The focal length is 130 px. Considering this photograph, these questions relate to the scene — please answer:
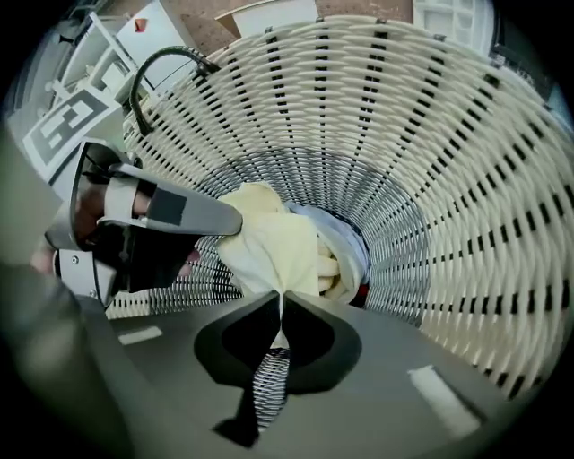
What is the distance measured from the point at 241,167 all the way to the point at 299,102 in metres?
0.140

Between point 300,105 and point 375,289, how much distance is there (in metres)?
0.281

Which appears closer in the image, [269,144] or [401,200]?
[401,200]

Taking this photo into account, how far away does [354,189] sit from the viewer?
7.47 inches

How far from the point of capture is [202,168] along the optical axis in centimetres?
19.7

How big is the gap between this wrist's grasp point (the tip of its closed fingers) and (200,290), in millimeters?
247

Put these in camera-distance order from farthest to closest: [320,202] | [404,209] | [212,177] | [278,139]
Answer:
[320,202] → [212,177] → [278,139] → [404,209]

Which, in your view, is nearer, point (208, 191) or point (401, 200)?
point (401, 200)

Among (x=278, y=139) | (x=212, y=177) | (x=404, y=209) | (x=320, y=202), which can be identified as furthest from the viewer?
(x=320, y=202)

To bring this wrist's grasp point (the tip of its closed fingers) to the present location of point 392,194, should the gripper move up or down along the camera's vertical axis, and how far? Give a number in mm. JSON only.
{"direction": "up", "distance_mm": 90}

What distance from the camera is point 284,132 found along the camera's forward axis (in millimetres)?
157

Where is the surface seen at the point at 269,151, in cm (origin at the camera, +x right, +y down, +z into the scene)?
(-2.6, -11.2, 19.2)

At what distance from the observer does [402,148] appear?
0.321ft

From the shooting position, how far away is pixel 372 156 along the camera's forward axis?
0.433 ft

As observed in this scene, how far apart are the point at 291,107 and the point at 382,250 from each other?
0.784 ft

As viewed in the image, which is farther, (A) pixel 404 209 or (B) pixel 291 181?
(B) pixel 291 181

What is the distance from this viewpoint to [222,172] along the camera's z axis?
0.217 meters

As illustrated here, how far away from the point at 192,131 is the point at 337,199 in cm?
25.4

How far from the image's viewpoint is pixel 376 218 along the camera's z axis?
0.190 metres

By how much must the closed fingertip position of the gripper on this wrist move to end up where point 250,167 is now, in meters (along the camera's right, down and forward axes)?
(-0.054, -0.152, 0.111)

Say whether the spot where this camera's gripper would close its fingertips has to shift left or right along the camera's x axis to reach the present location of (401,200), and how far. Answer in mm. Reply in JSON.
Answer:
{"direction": "right", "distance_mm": 146}

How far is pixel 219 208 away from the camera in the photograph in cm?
10.0

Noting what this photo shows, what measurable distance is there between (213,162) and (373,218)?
28.0cm

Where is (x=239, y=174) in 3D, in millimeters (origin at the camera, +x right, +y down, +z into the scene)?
(-83, -91, 227)

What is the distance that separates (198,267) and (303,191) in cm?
27.5

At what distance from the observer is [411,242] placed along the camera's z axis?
0.127 metres

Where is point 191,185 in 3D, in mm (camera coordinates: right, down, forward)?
(-163, -68, 199)
